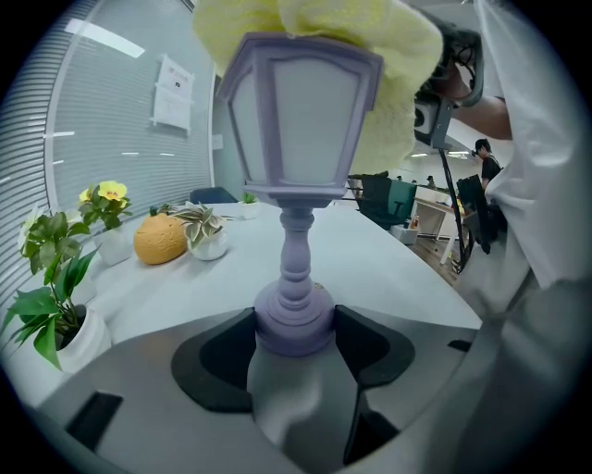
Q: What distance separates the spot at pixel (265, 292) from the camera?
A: 11.5 centimetres
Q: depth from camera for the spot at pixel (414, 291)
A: 13.8 centimetres
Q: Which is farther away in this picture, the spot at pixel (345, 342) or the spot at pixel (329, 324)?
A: the spot at pixel (329, 324)
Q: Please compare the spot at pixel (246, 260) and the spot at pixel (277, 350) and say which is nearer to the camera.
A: the spot at pixel (277, 350)
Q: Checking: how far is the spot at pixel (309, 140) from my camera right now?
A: 4.1 centimetres
